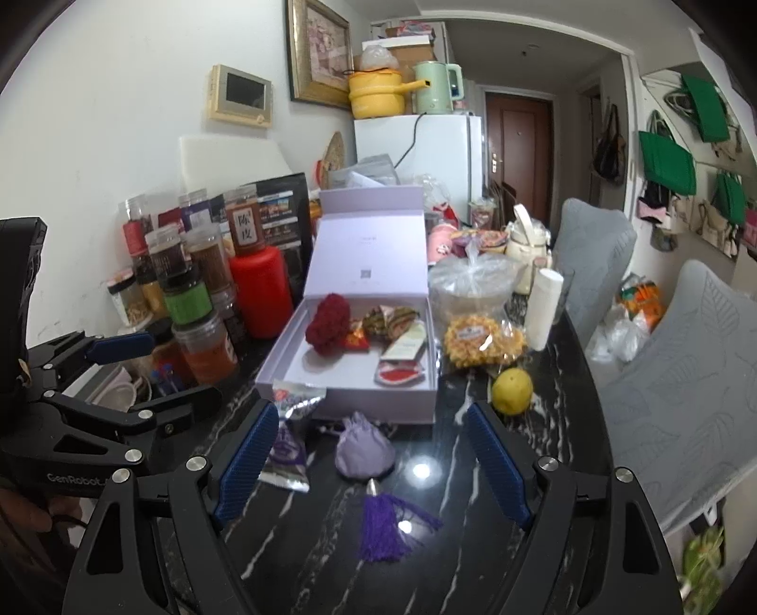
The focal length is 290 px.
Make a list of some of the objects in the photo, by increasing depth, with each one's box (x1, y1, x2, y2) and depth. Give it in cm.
- purple tassel: [361, 480, 442, 562]; 21.2 cm
- purple snack packet: [259, 380, 326, 493]; 27.3 cm
- purple drawstring pouch: [335, 412, 395, 480]; 27.7 cm
- yellow lemon: [492, 368, 534, 415]; 30.7 cm
- green label spice jar: [160, 265, 213, 326]; 34.2 cm
- white cylindrical bottle: [524, 269, 563, 351]; 38.8 cm
- dark red yarn ball: [305, 293, 350, 356]; 41.4 cm
- red plastic jar: [229, 246, 293, 339]; 47.2 cm
- lavender gift box: [256, 186, 438, 424]; 54.6 cm
- gray chair: [554, 198, 637, 348]; 57.0 cm
- yellow pot: [349, 69, 431, 119]; 85.6 cm

